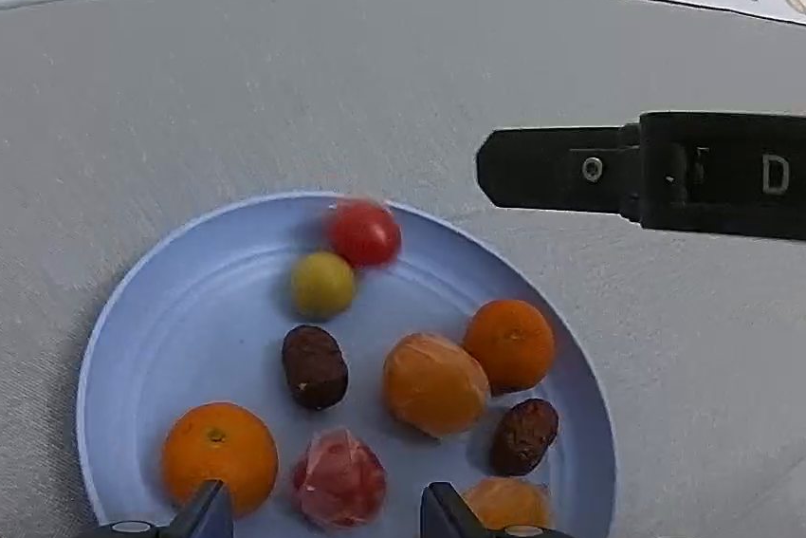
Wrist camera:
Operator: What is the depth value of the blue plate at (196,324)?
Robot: 265 mm
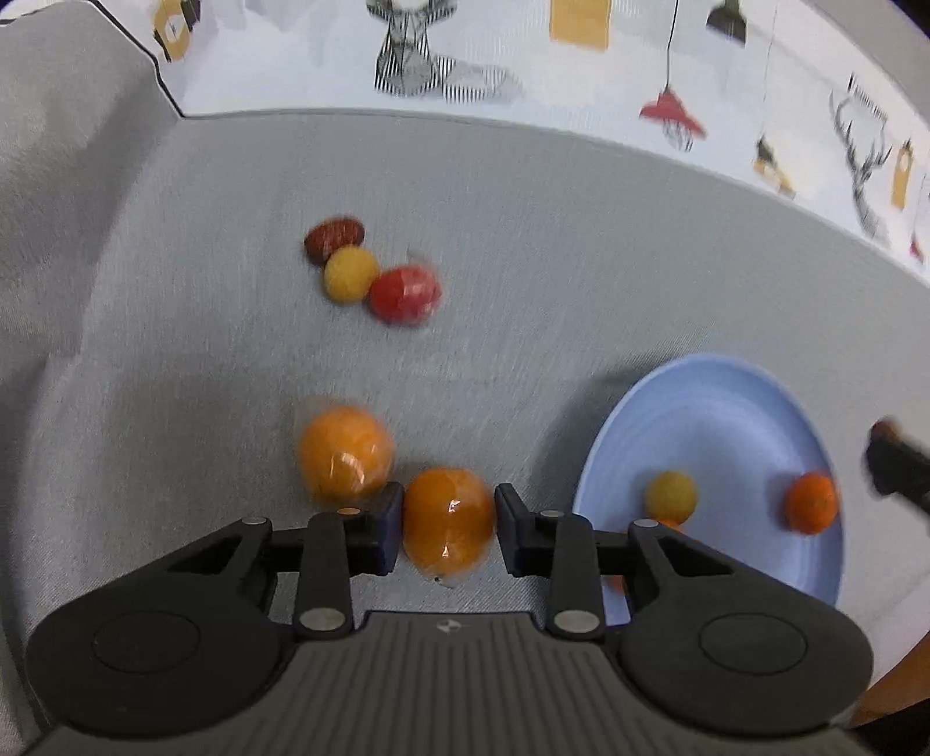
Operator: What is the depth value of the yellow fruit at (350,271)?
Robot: 194 mm
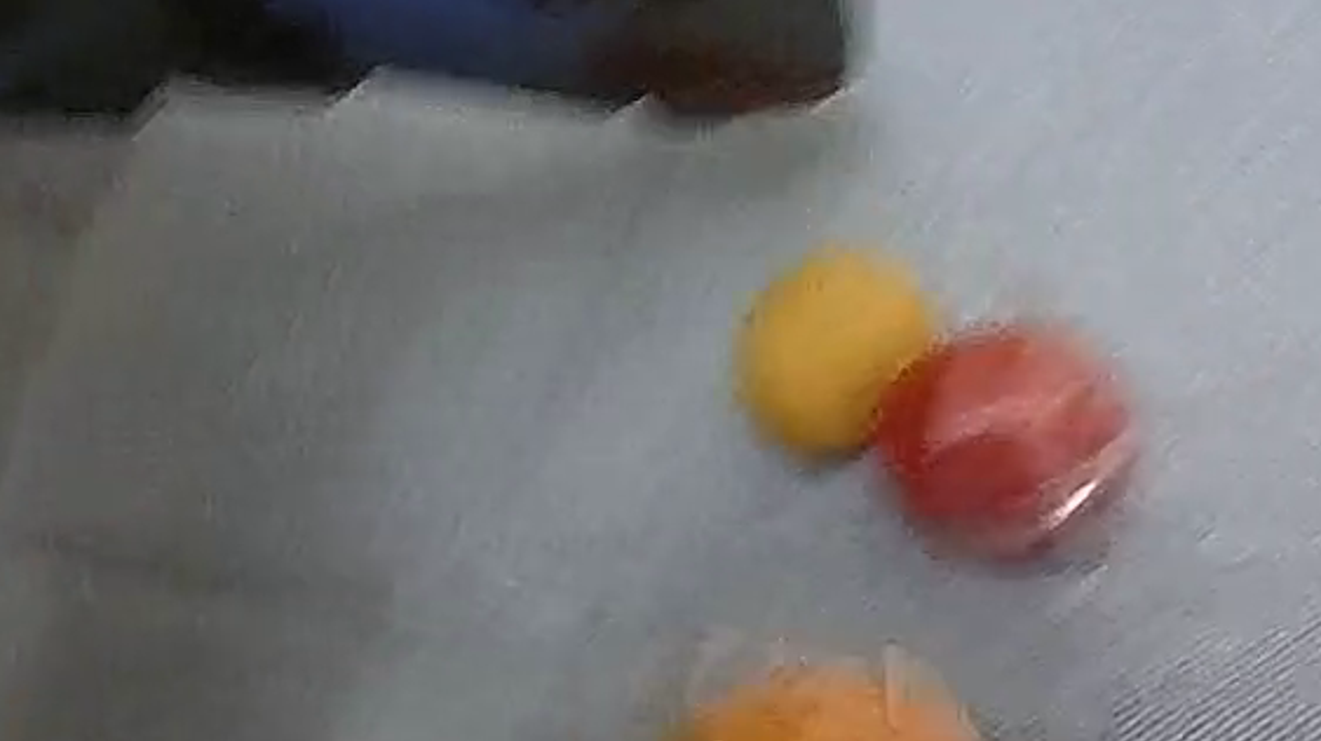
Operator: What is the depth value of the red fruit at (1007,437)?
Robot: 209 mm
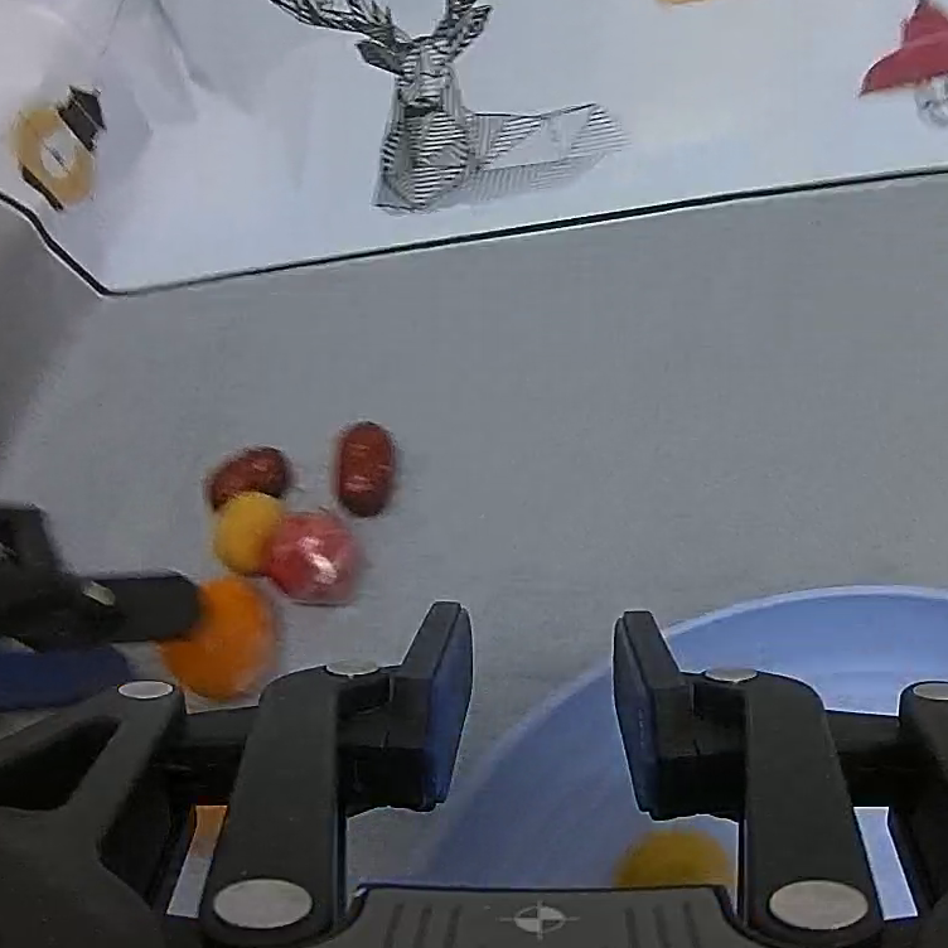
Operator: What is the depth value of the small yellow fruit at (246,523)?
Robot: 307 mm
